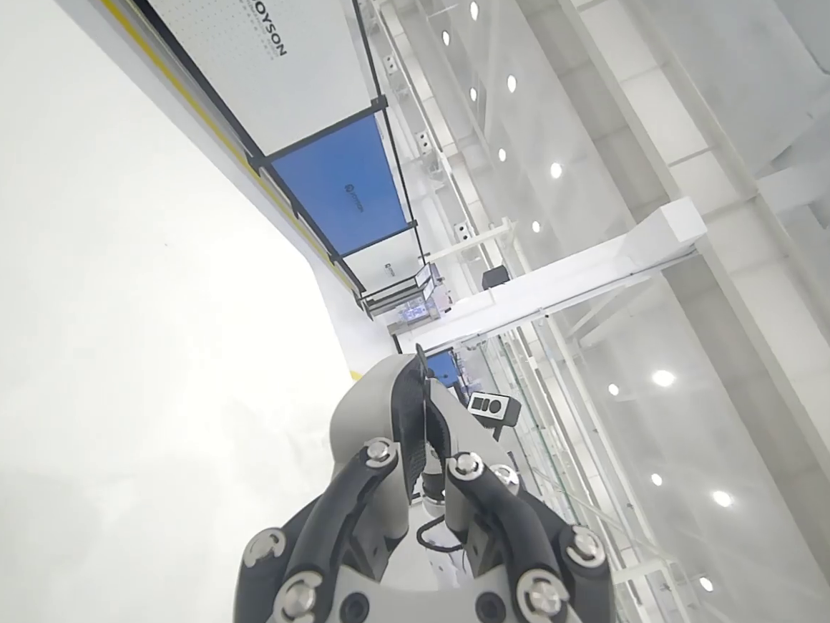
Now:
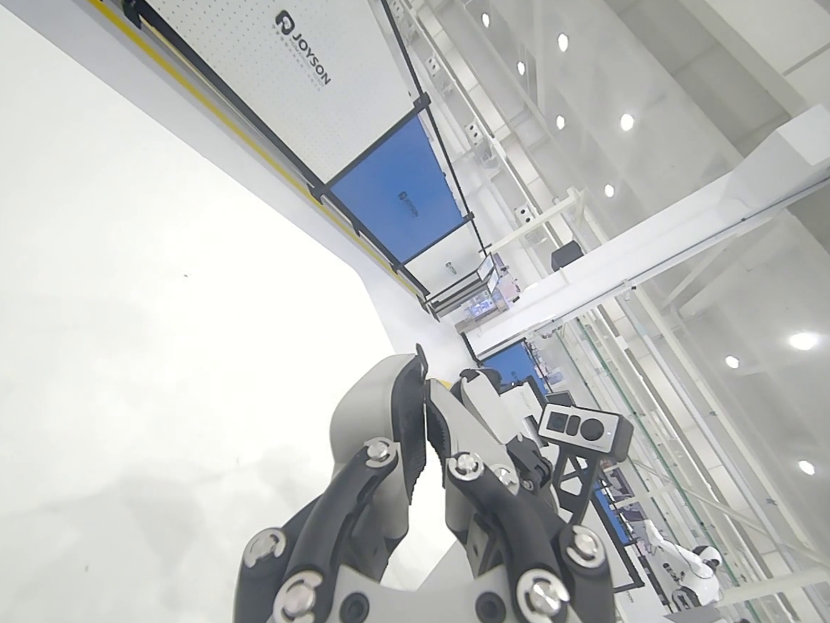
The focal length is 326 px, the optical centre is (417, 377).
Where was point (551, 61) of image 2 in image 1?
[500, 97]
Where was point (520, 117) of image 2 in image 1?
[468, 139]
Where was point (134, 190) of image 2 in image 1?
[113, 150]
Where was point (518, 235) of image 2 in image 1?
[455, 250]
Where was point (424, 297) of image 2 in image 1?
[360, 294]
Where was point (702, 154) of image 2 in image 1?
[610, 211]
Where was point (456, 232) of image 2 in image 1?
[399, 235]
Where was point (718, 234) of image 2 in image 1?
[613, 281]
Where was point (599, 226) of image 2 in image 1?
[525, 257]
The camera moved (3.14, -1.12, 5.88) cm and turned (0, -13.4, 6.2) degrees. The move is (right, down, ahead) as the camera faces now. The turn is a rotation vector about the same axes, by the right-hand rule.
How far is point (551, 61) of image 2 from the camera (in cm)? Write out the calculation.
Same point in image 1: (500, 97)
Lens distortion: too large to triangulate
Depth ~ 360.9 cm
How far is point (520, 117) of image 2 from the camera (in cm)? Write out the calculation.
Same point in image 1: (468, 139)
Lens distortion: small
Without the rotation = (468, 139) rotated by (0, 13.4, -6.2) degrees = (522, 117)
Parallax in x = 522 - 520 = 2 px, too small to triangulate
Depth ~ 454.5 cm
